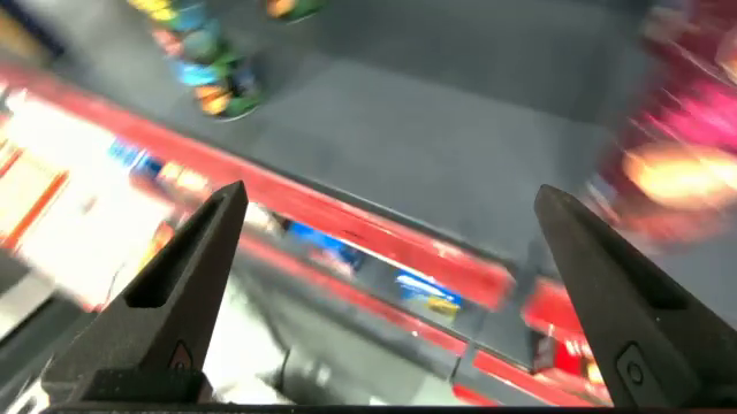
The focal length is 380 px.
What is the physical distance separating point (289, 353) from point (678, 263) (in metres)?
1.028

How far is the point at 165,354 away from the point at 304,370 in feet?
3.630

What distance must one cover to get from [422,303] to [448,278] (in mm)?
338

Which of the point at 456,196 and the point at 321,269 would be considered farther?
the point at 321,269

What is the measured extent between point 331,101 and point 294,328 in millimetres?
909

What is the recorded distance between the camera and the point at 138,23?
0.470 metres

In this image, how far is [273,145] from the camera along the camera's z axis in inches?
14.01

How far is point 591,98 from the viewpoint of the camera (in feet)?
1.087

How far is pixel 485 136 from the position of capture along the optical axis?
33.0 centimetres

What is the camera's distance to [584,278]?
98mm

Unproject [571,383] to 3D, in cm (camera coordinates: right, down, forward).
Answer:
(29.4, 25.3, 53.6)

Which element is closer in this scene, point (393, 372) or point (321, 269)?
point (321, 269)

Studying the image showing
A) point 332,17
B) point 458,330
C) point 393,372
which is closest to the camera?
point 332,17

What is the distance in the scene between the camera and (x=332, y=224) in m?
0.342

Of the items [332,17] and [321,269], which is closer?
[332,17]

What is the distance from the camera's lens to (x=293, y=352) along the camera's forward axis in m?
1.105

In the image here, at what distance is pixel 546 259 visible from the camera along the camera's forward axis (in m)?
0.278

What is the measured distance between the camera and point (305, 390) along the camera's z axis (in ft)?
3.467

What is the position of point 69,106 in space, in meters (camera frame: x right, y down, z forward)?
(-0.338, -0.115, 0.430)

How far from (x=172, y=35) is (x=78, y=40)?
0.270m

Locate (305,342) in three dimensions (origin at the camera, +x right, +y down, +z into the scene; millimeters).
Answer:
(-176, 399, 1107)

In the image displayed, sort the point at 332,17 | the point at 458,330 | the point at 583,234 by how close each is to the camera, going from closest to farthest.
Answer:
the point at 583,234 < the point at 332,17 < the point at 458,330
